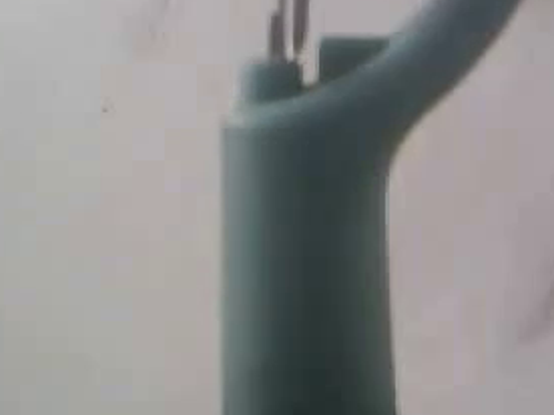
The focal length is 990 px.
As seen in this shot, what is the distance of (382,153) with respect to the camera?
0.108 meters

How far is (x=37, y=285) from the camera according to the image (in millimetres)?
434

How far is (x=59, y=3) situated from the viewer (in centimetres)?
41.5

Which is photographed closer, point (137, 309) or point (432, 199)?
point (432, 199)

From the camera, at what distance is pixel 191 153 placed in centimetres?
35.8

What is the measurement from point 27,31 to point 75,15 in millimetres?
36

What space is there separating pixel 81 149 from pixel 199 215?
7.8 centimetres

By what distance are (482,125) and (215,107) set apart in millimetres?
110

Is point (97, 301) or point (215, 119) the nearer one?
point (215, 119)

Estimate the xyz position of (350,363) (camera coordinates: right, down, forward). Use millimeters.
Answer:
(8, 17, 104)

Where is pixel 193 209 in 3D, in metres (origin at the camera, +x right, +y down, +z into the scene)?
(-0.030, 0.001, 0.358)

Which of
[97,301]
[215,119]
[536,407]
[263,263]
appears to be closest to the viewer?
[263,263]

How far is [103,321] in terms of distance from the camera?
1.310 feet

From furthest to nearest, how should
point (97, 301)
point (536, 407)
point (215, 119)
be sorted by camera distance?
1. point (97, 301)
2. point (215, 119)
3. point (536, 407)

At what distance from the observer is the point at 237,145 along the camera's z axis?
0.108 m

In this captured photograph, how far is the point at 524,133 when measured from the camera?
10.38 inches

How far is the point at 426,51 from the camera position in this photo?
0.109 metres

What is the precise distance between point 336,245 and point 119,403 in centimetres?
30.6

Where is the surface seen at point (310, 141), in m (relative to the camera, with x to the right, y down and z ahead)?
(0.004, -0.007, 0.105)

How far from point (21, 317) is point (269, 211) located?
1.186ft

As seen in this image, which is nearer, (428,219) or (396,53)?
(396,53)

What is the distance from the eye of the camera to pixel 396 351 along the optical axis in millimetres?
294

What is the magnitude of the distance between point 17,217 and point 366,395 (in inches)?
14.25
